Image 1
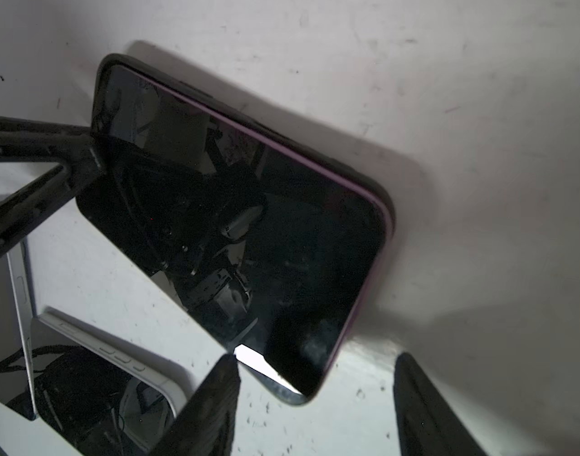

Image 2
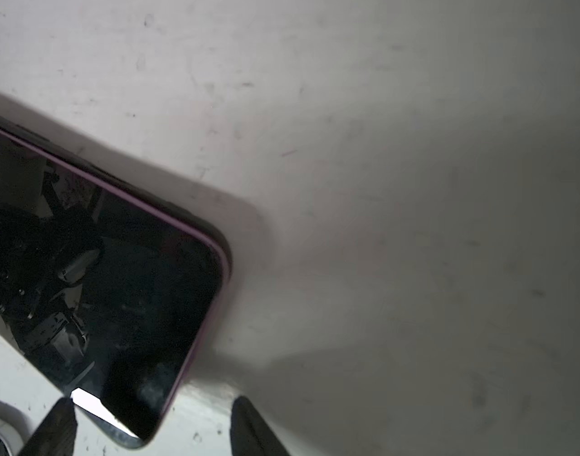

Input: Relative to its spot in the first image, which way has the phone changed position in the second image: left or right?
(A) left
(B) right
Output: (A)
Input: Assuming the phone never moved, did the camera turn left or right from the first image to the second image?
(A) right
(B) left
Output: (A)
